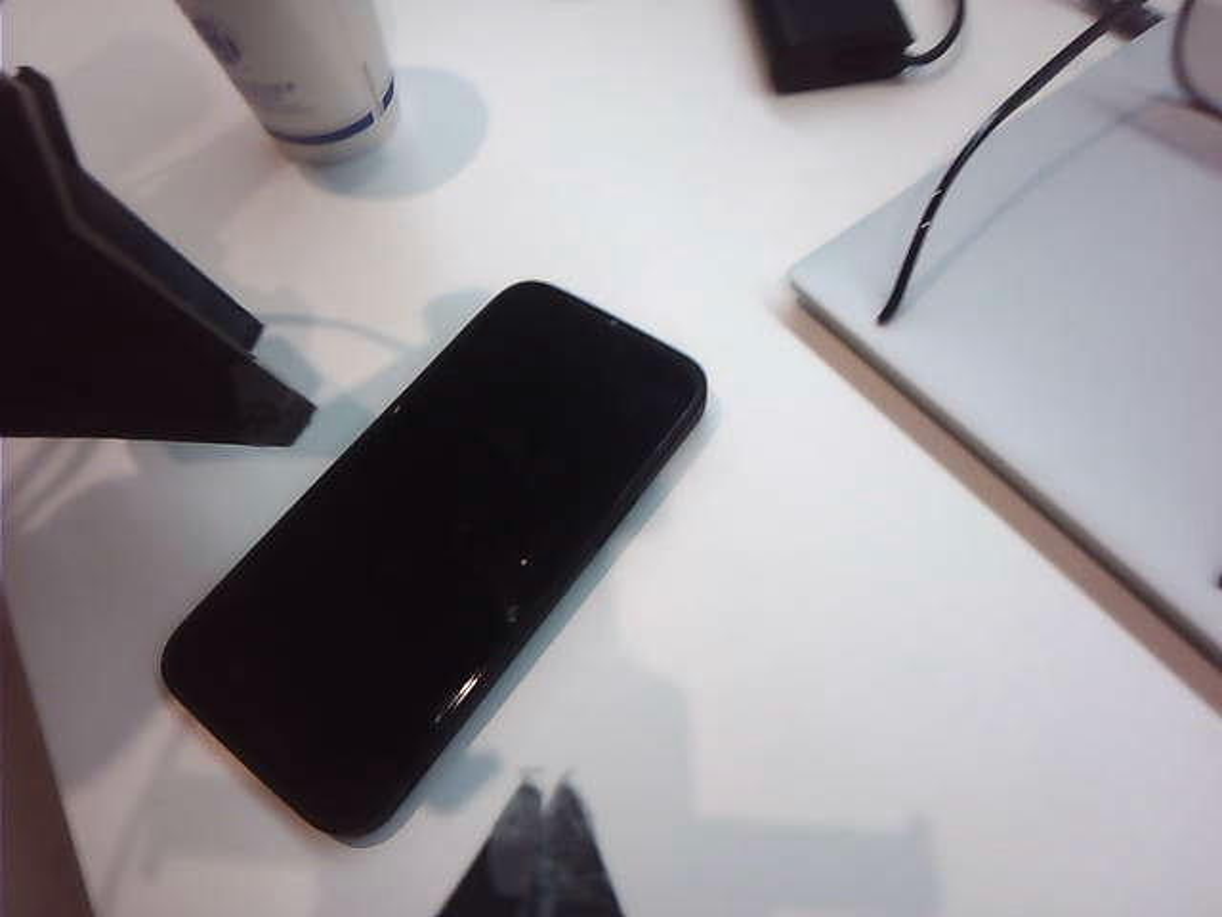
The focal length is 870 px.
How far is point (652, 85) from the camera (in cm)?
35.1
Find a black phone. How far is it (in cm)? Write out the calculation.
Position in the image: (363, 629)
Endpoints: (246, 763), (637, 329)
Span in pixels = sqrt((637 - 246)**2 + (763 - 329)**2) = 584 px
Real span ~ 16.3 cm
Distance = focal length * real span / span in pixels = 870 * 16.3 / 584 = 24.3 cm
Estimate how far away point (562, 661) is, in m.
0.234
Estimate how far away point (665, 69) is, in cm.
35.5
